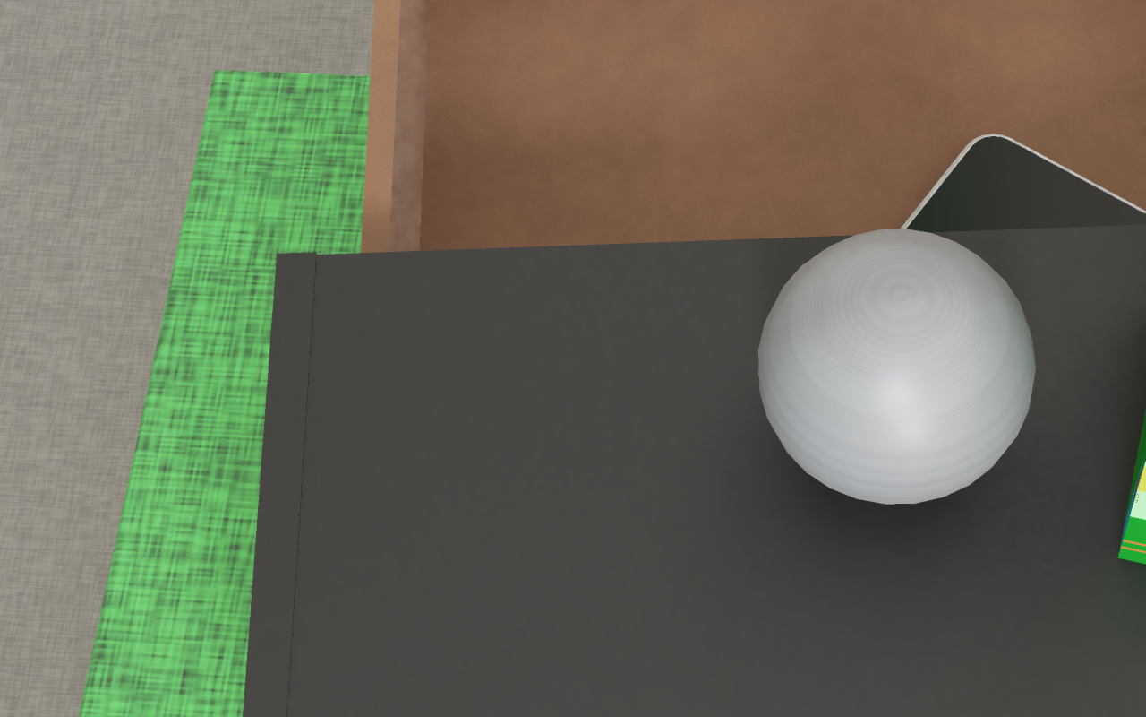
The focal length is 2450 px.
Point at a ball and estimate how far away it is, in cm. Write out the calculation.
Location: (896, 367)
Edge pixels: (758, 366), (1035, 366)
Size in the image = 1035 - 758 = 277 px
Physical size ≈ 6.5 cm
Depth = focal length * physical size / size in the image = 2450 * 6.5 / 277 = 57.5 cm
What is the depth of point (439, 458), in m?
0.629
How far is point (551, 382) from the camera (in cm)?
63.8
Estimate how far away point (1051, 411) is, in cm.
62.4
